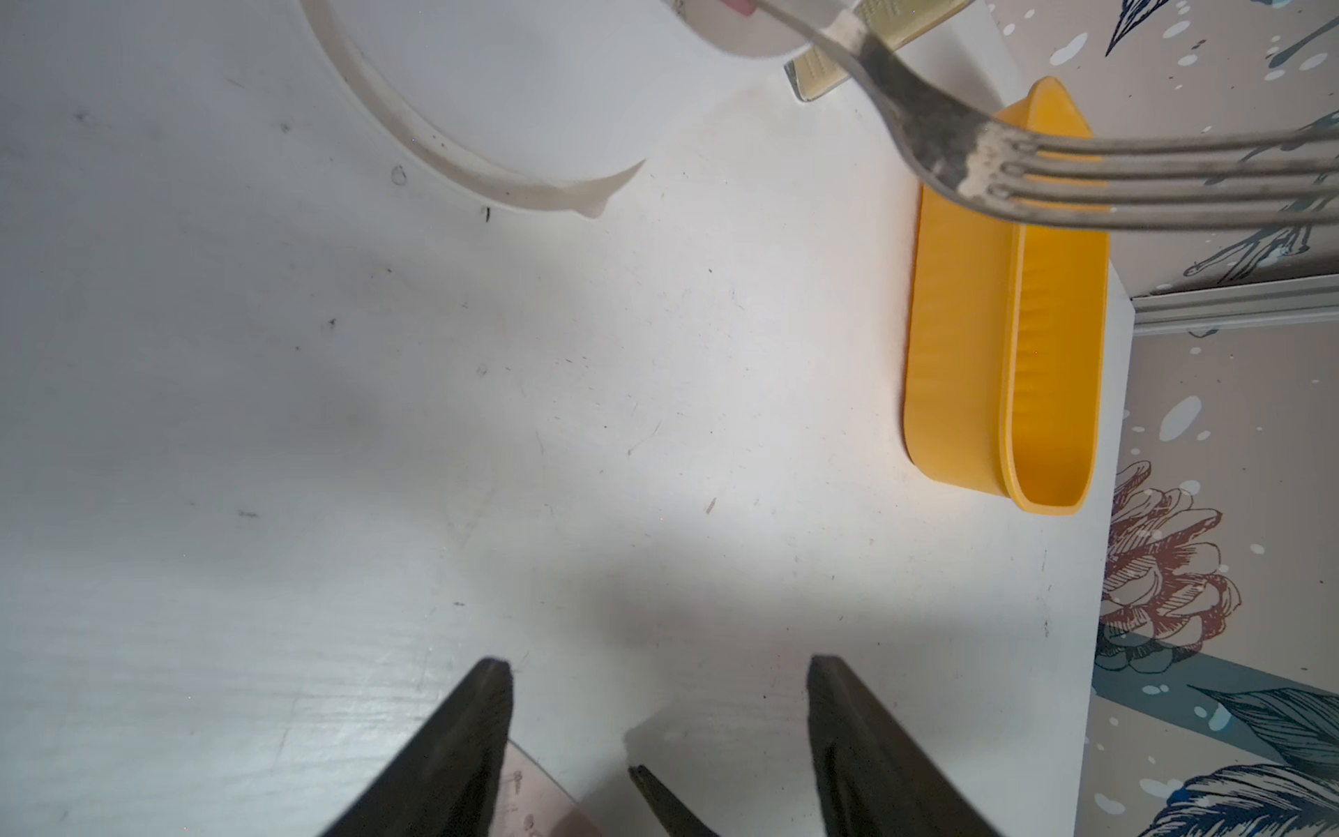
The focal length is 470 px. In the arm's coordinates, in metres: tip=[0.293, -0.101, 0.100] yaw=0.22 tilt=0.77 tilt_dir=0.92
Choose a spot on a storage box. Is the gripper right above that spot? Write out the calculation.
Storage box: at (955, 364)
Spot straight below the gripper: (513, 559)
Error right in the image ≈ 0.245 m
Error up in the image ≈ 0.074 m
Image right, in the arm's axes = (cos(yaw), sin(yaw)) = (cos(0.22), sin(0.22)) = (0.976, 0.218)
Image up, in the arm's axes = (-sin(yaw), cos(yaw)) = (-0.218, 0.976)
Move = error right × image right + error up × image up = 0.245 × (0.976, 0.218) + 0.074 × (-0.218, 0.976) = (0.223, 0.126) m
New position = tip + move = (0.293, -0.101) + (0.223, 0.126) = (0.516, 0.025) m
Distance to move = √(0.223² + 0.126²) = 0.256 m
Lined up (within 0.02 m)? 0.256 ≥ 0.02, so no
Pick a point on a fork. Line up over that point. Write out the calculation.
Fork: at (1087, 172)
Spot straight below the gripper: (513, 559)
Error right in the image ≈ 0.064 m
Error up in the image ≈ 0.093 m
Image right, in the arm's axes = (cos(yaw), sin(yaw)) = (cos(0.22), sin(0.22)) = (0.976, 0.218)
Image up, in the arm's axes = (-sin(yaw), cos(yaw)) = (-0.218, 0.976)
Move = error right × image right + error up × image up = 0.064 × (0.976, 0.218) + 0.093 × (-0.218, 0.976) = (0.042, 0.105) m
New position = tip + move = (0.293, -0.101) + (0.042, 0.105) = (0.335, 0.004) m
Distance to move = √(0.042² + 0.105²) = 0.113 m
Lined up before the move (within 0.02 m)? 0.113 ≥ 0.02, so no
